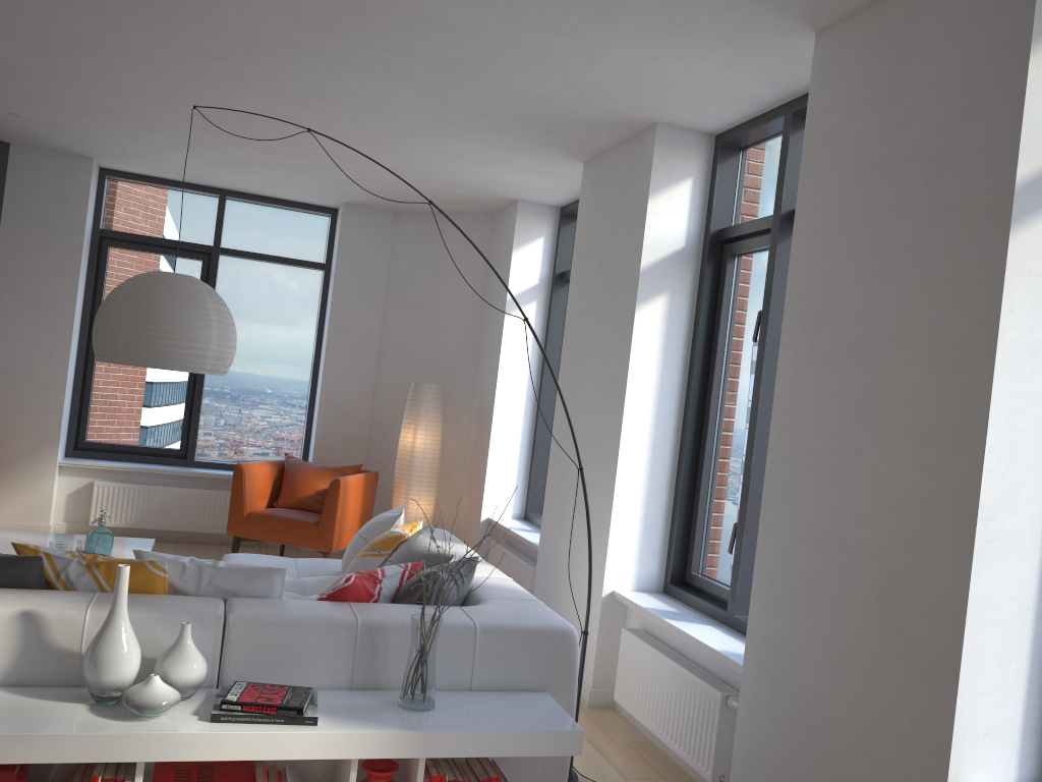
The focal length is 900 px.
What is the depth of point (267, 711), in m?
2.709
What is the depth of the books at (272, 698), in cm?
269.9
